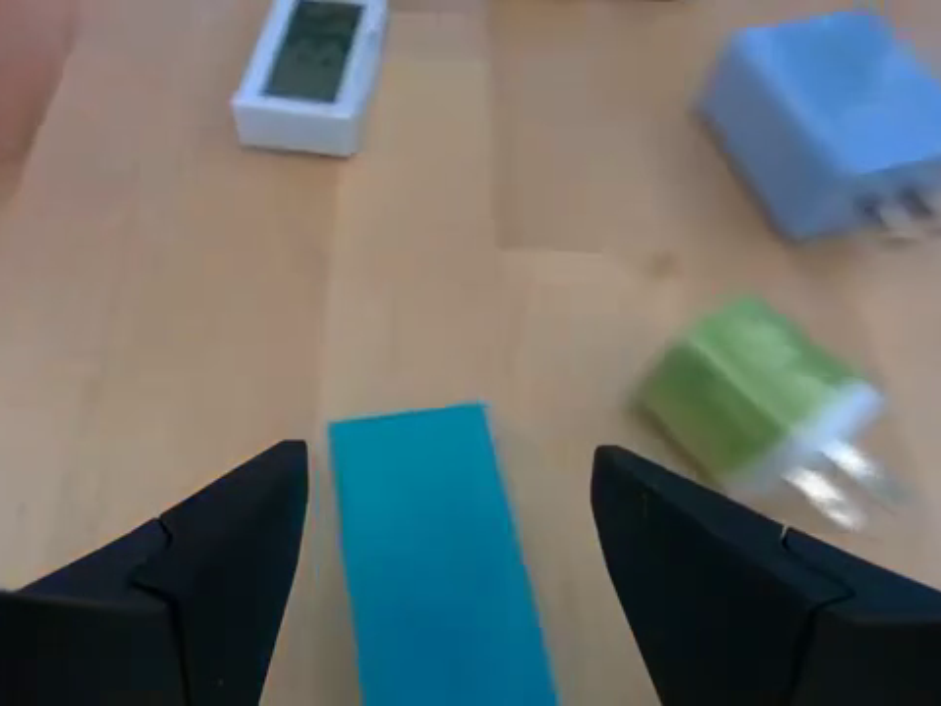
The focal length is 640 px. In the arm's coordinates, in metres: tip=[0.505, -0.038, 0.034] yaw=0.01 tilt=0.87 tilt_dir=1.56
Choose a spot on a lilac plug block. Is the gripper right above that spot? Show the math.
Lilac plug block: pixel (834, 118)
Where the gripper would land: (438, 500)
Offset right in the image ≈ 0.103 m
Offset up in the image ≈ 0.095 m
Image right, in the arm's axes = (cos(yaw), sin(yaw)) = (cos(0.01), sin(0.01)) = (1.000, 0.010)
Image up, in the arm's axes = (-sin(yaw), cos(yaw)) = (-0.010, 1.000)
Move = offset right * image right + offset up * image up = 0.103 * (1.000, 0.010) + 0.095 * (-0.010, 1.000) = (0.102, 0.096) m
New position = tip + move = (0.505, -0.038) + (0.102, 0.096) = (0.607, 0.058) m
Length of the move = sqrt(0.102^2 + 0.096^2) = 0.140 m
Lined up (within 0.02 m)? 0.140 >= 0.02, so no
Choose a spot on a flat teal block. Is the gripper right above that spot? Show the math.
Flat teal block: pixel (432, 550)
Where the gripper would land: (438, 500)
Offset right in the image ≈ -0.002 m
Offset up in the image ≈ -0.009 m
Image right, in the arm's axes = (cos(yaw), sin(yaw)) = (cos(0.01), sin(0.01)) = (1.000, 0.010)
Image up, in the arm's axes = (-sin(yaw), cos(yaw)) = (-0.010, 1.000)
Move = offset right * image right + offset up * image up = -0.002 * (1.000, 0.010) + (-0.009) * (-0.010, 1.000) = (-0.002, -0.009) m
New position = tip + move = (0.505, -0.038) + (-0.002, -0.009) = (0.503, -0.047) m
Length of the move = sqrt((-0.002)^2 + (-0.009)^2) = 0.009 m
Lined up (within 0.02 m)? 0.009 < 0.02, so yes
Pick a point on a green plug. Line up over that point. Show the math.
Green plug: pixel (755, 401)
Where the gripper would land: (438, 500)
Offset right in the image ≈ 0.061 m
Offset up in the image ≈ 0.016 m
Image right, in the arm's axes = (cos(yaw), sin(yaw)) = (cos(0.01), sin(0.01)) = (1.000, 0.010)
Image up, in the arm's axes = (-sin(yaw), cos(yaw)) = (-0.010, 1.000)
Move = offset right * image right + offset up * image up = 0.061 * (1.000, 0.010) + 0.016 * (-0.010, 1.000) = (0.061, 0.017) m
New position = tip + move = (0.505, -0.038) + (0.061, 0.017) = (0.566, -0.021) m
Length of the move = sqrt(0.061^2 + 0.017^2) = 0.063 m
Lined up already (within 0.02 m)? 0.063 >= 0.02, so no
